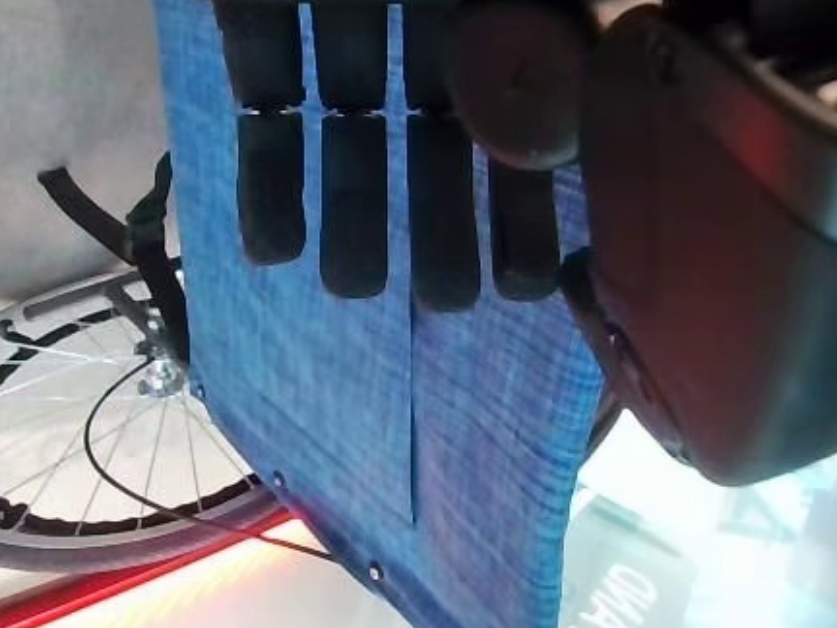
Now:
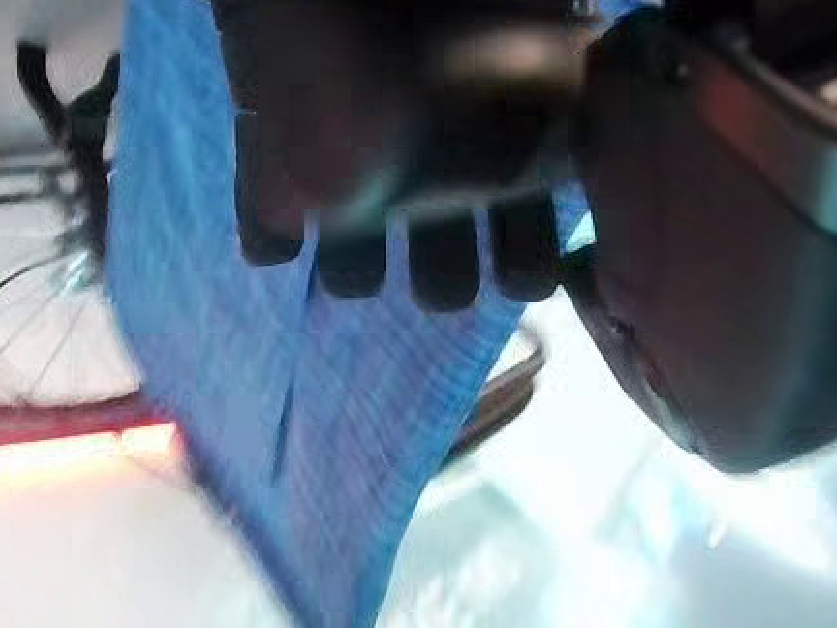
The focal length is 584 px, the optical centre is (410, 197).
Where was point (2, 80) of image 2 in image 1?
[48, 212]
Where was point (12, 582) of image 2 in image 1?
out of view
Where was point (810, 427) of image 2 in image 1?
on the gripper
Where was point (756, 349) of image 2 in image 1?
on the gripper
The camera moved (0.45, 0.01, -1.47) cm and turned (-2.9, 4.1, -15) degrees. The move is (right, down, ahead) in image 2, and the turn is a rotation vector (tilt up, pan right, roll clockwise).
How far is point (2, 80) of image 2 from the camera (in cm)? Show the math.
Same point in image 1: (48, 212)
Lens distortion: small
Corrected for the turn = (48, 212) rotated by (2.9, -4.1, 15) degrees = (-1, 78)
Shift in x = -1 - 2 = -3 px, too small to triangulate
Depth ≈ 72.3 cm
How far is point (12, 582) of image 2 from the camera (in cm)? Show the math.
Same point in image 1: out of view, so can't triangulate
Depth ≈ 90.6 cm
